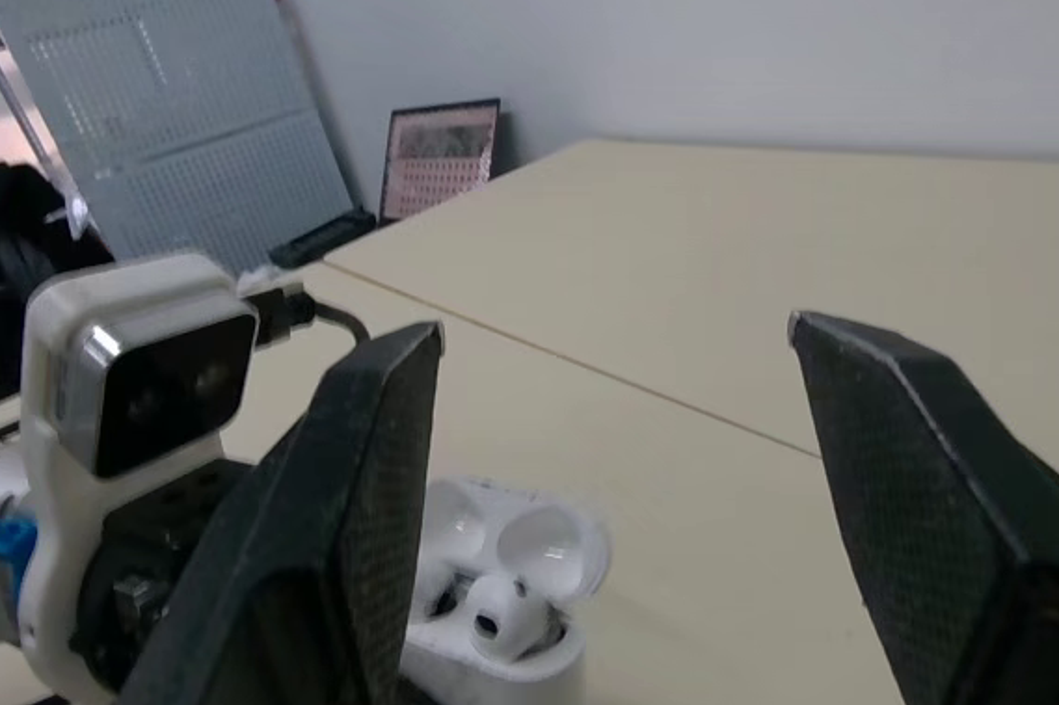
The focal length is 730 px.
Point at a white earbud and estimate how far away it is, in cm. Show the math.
Pixel: (509, 614)
Edges: (469, 591), (536, 644)
Size in the image = sqrt((536 - 469)^2 + (644 - 591)^2) = 85 px
True size: about 1.7 cm
Depth = focal length * true size / size in the image = 730 * 1.7 / 85 = 14.6 cm
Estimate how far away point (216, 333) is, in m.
0.178
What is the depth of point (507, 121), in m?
0.998
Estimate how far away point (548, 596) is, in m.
0.152
